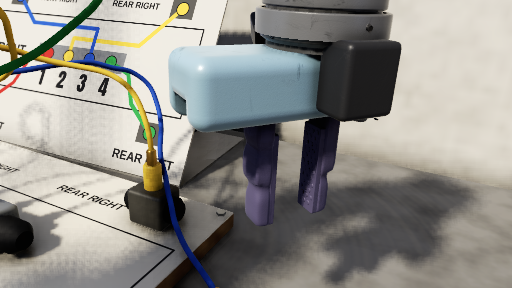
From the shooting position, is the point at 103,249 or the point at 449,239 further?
the point at 449,239

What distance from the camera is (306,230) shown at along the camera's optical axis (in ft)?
1.385

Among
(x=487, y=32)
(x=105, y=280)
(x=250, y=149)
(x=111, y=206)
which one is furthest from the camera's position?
(x=487, y=32)

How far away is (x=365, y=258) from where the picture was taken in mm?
383

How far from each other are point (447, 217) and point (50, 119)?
21.12 inches

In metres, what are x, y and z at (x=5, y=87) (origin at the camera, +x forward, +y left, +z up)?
(0.612, 0.381, 0.086)

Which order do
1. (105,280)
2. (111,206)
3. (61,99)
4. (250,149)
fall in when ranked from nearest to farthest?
1. (250,149)
2. (105,280)
3. (111,206)
4. (61,99)

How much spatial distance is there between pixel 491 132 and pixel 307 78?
1.492ft

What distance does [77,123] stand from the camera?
55.6 cm

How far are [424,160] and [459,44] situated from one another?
168 mm

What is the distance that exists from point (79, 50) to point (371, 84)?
0.512m

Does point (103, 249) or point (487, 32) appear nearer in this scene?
point (103, 249)

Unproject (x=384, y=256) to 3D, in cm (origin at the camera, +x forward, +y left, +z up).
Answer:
(38.7, -12.4, -10.8)

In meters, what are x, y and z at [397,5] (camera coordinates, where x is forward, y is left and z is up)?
(0.541, -0.190, 0.186)

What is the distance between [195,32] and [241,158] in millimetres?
187

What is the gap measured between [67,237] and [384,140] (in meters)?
0.447

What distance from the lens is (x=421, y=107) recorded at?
56.9cm

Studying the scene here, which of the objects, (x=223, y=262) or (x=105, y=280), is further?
(x=223, y=262)

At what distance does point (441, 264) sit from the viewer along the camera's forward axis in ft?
1.246

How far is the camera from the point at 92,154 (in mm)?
538

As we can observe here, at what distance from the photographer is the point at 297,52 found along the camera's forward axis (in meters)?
0.191

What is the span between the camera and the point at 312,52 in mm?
188

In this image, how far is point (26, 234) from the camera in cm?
32.7
